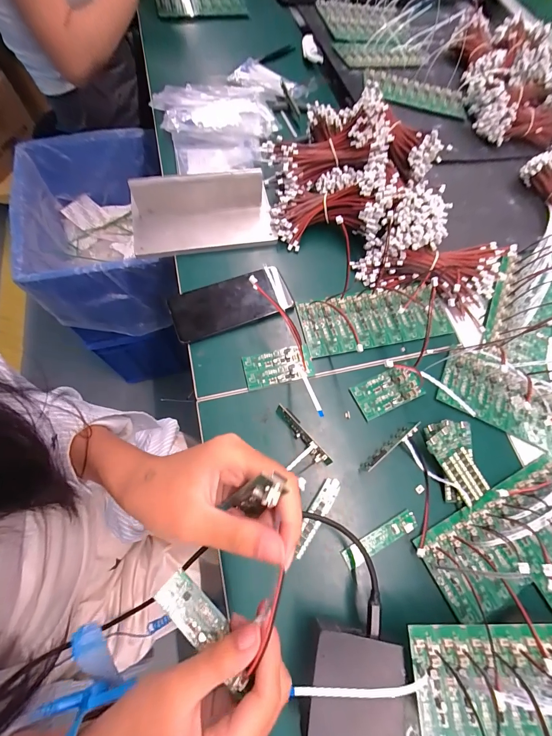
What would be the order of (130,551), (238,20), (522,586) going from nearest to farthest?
(522,586), (130,551), (238,20)

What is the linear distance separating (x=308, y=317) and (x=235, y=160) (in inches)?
12.13

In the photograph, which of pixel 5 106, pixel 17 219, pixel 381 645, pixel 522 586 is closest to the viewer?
pixel 381 645

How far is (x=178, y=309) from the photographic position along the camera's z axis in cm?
38.9

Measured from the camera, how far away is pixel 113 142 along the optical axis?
0.713m

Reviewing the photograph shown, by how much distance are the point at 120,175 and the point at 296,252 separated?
61.5 centimetres

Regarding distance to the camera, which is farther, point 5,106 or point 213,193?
point 5,106

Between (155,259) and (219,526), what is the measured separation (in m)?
0.561

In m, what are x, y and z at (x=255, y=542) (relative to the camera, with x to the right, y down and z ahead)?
(-0.010, 0.089, 0.158)

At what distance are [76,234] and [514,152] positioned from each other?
0.964 meters

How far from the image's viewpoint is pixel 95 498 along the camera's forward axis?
393 mm

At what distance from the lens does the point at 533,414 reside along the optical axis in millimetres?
373

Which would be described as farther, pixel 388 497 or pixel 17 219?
pixel 17 219

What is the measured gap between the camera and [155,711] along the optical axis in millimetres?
167

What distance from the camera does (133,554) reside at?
1.367ft

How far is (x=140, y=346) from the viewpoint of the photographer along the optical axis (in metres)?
0.863

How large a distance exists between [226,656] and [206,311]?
1.068 ft

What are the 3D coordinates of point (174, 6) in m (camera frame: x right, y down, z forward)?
(-0.217, -0.770, 0.665)

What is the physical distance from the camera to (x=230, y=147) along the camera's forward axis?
0.506 meters

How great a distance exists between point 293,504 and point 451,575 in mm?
248

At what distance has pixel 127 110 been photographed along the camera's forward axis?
2.280 feet

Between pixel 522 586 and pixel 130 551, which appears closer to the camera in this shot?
pixel 522 586

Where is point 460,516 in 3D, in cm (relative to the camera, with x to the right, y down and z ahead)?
(19.3, 15.6, 32.7)
